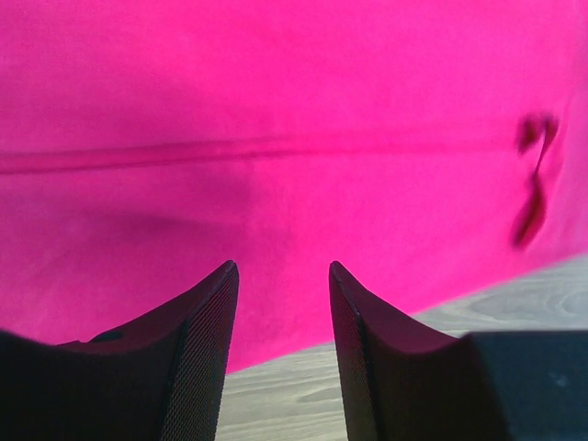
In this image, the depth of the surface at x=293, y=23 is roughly 6.7 in.
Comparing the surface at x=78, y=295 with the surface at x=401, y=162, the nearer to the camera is the surface at x=78, y=295.
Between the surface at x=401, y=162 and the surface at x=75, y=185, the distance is 7.0 in.
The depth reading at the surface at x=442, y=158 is 9.6 in.
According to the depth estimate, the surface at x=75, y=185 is 5.8 in from the camera.
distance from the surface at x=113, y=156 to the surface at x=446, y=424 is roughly 6.1 in
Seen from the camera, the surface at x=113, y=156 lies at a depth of 5.9 in.
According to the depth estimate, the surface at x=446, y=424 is 1.5 in from the camera.
